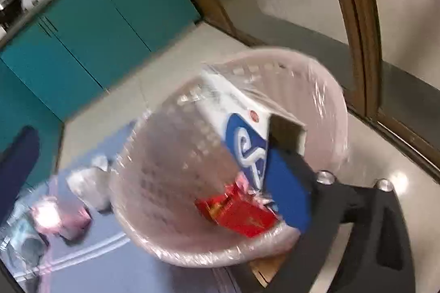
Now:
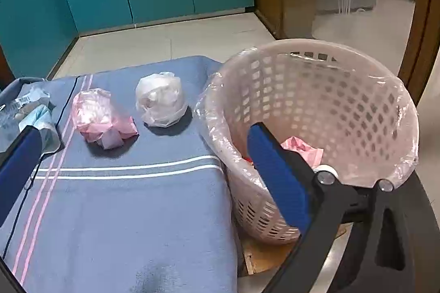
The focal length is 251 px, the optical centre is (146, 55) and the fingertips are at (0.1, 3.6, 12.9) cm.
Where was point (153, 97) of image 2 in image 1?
[79, 192]
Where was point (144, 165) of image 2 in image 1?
[100, 244]
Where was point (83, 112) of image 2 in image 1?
[40, 220]
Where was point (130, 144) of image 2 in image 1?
[88, 229]
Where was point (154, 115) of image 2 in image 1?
[89, 204]
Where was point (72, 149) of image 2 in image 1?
[55, 246]
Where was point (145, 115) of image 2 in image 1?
[86, 205]
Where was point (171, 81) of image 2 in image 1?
[86, 174]
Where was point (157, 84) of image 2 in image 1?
[78, 180]
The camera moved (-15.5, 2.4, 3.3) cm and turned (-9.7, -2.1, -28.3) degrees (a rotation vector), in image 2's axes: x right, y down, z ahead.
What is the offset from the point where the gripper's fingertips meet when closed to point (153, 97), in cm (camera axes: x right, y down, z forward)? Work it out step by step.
Same point in image 1: (79, 192)
Lens distortion: too large to triangulate
Depth ≈ 29.7 cm
Right of the camera = (x - centre x) × depth / focal length = (153 - 146) × 29.7 / 251 = 0.8 cm
Down from the camera = (y - centre y) × depth / focal length = (97 - 55) × 29.7 / 251 = 5.0 cm
From the fingertips = (right, down, depth) - fingertips = (0.8, 5.0, 29.7) - (0.1, 3.6, 12.9) = (0.7, 1.4, 16.8) cm
Would the fingertips close on that exact spot? no
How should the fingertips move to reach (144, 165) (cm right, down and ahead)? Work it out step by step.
Same point in image 1: (100, 244)
Lens distortion: too large to triangulate
Depth ≈ 27.6 cm
Right of the camera ≈ -0.2 cm
Down from the camera ≈ 13.1 cm
From the fingertips = (right, down, depth) - fingertips = (-0.2, 13.1, 27.6) - (0.1, 3.6, 12.9) = (-0.3, 9.5, 14.7) cm
Would the fingertips close on that exact spot? no
